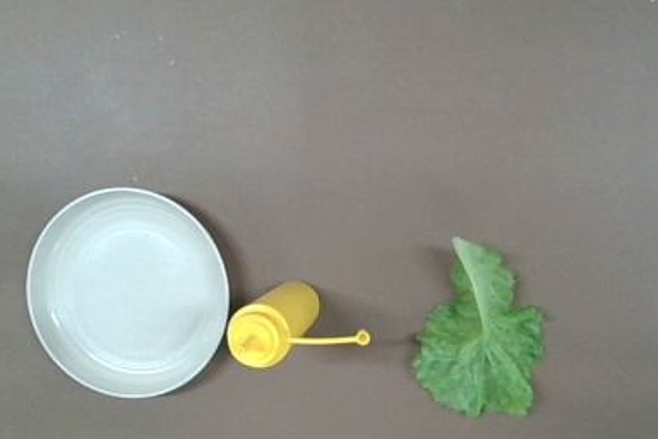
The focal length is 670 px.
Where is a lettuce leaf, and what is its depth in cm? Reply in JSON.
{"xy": [480, 338], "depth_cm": 59.0}
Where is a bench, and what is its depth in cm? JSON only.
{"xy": [492, 31], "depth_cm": 58.7}
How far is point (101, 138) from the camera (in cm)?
63.2
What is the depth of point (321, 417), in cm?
63.3
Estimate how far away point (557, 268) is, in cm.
59.9
